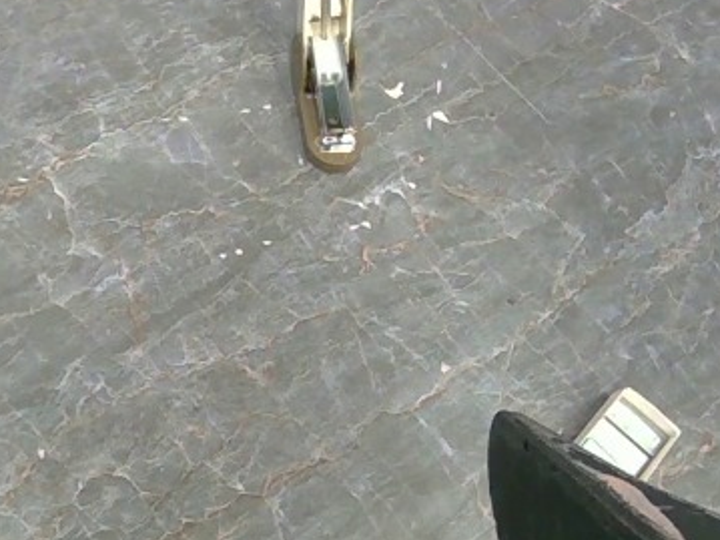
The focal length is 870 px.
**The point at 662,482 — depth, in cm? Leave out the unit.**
38.4

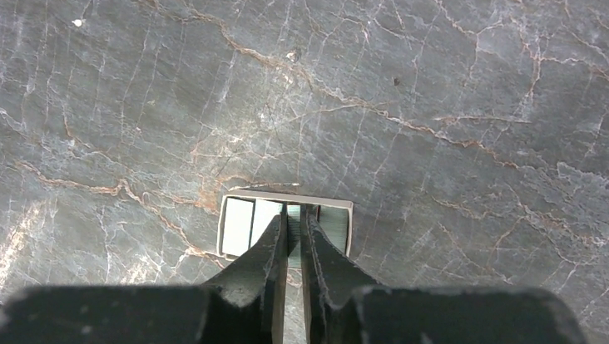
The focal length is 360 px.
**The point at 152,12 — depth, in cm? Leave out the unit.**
16.3

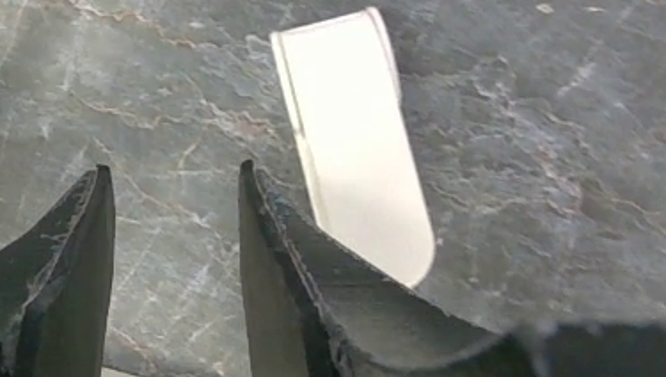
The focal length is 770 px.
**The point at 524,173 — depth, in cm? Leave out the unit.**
21.5

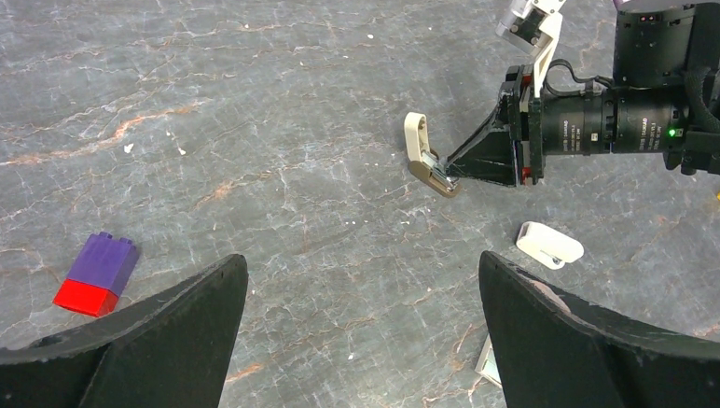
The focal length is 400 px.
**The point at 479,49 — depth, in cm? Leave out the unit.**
58.5

